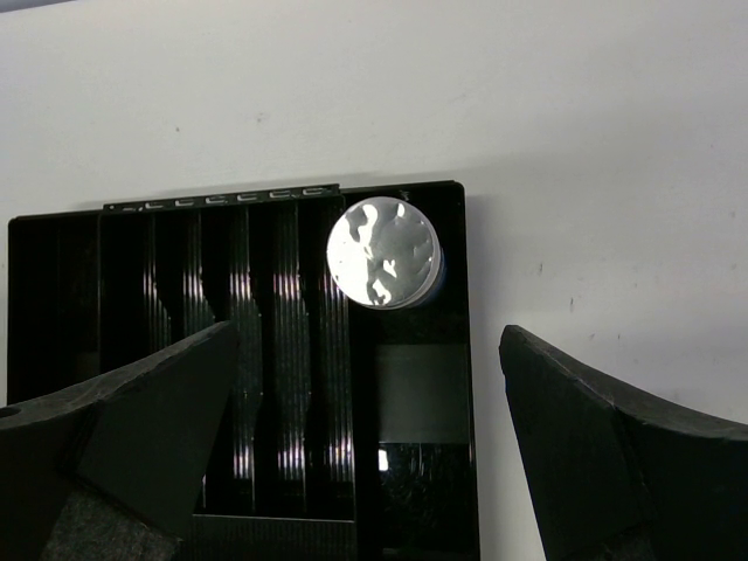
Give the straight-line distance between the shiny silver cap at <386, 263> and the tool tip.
Approximately 8.8cm.
